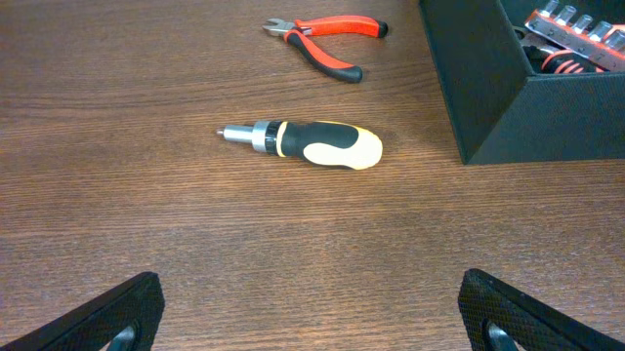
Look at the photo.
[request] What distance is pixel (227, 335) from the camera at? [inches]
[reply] 6.9 in from the camera.
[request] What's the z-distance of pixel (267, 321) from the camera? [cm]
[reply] Pixel (267, 321) sits about 17.8 cm away.
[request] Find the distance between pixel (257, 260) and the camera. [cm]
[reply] Somewhere near 19.5 cm.
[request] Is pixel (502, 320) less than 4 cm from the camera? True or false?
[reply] False.
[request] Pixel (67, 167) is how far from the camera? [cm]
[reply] Estimated at 23.6 cm.
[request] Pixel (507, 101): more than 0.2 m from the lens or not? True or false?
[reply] False.
